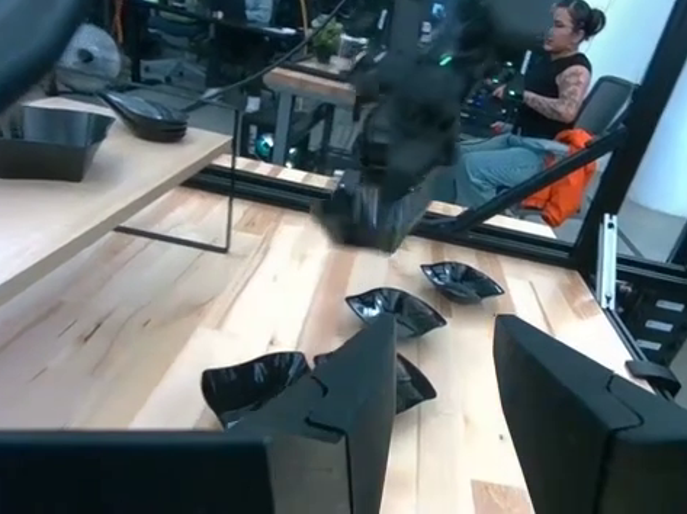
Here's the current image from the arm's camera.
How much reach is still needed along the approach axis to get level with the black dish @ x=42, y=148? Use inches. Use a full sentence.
Along the tool axis, the black dish @ x=42, y=148 sits beyond the tool tip by 9.1 in.
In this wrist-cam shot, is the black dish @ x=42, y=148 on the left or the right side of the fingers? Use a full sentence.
Aligning the TCP with the black dish @ x=42, y=148 requires a shift to the left.
